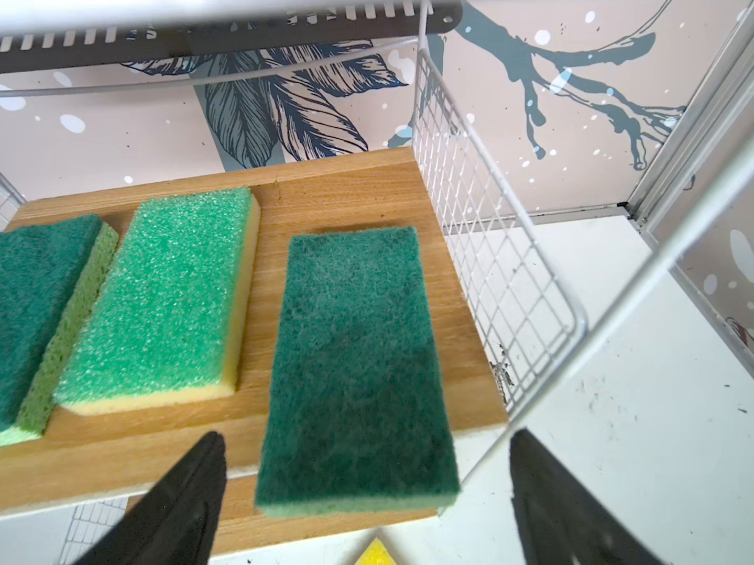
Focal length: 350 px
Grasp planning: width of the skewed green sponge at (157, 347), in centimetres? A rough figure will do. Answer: 7 cm
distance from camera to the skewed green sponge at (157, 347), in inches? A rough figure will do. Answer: 6 in
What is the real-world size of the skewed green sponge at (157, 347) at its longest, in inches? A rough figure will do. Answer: 5 in
